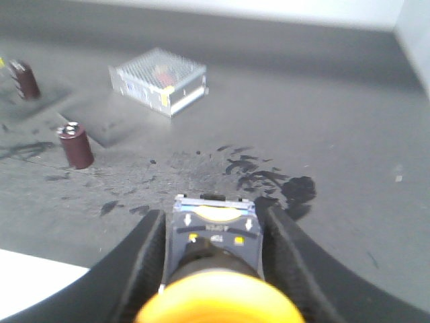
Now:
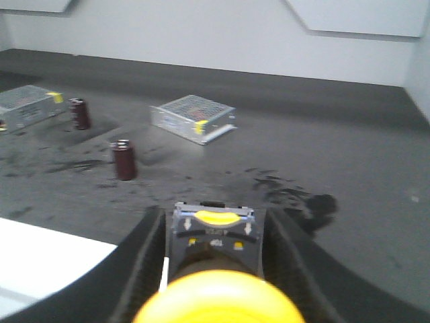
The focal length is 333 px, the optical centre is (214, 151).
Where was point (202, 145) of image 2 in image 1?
[169, 117]
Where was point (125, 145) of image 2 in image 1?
[74, 130]
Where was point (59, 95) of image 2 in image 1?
[1, 59]
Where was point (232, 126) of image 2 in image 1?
[202, 92]
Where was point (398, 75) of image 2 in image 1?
[387, 17]
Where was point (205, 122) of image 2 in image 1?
[173, 88]
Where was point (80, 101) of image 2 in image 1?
[24, 68]
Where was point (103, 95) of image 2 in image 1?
[54, 51]
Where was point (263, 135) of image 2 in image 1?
[238, 101]
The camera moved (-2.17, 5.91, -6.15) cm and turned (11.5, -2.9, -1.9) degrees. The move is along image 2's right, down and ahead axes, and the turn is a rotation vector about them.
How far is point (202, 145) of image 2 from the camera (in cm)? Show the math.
Same point in image 1: (169, 117)
Lens distortion: small
Without the rotation = (169, 117) rotated by (-11.5, 2.9, 1.9) degrees = (186, 183)
Disparity in y = 183 - 145 = 38 px
Pixels from centre = 183 - 151 = 32 px
Depth = (focal length * move down - pixels from centre * move ahead) / disparity = (333 * 5.91 - 32 * (-6.15)) / 38 = (1968.03 - (-196.8)) / 38 = 2164.83 / 38 = 57.0 cm
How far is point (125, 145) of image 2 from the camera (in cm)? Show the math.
Same point in image 1: (74, 130)
Lens distortion: small
Without the rotation = (74, 130) rotated by (-11.5, 2.9, 1.9) degrees = (92, 193)
Disparity in y = 193 - 145 = 48 px
Pixels from centre = 193 - 151 = 42 px
Depth = (focal length * move down - pixels from centre * move ahead) / disparity = (333 * 5.91 - 42 * (-6.15)) / 48 = (1968.03 - (-258.3)) / 48 = 2226.33 / 48 = 46.4 cm
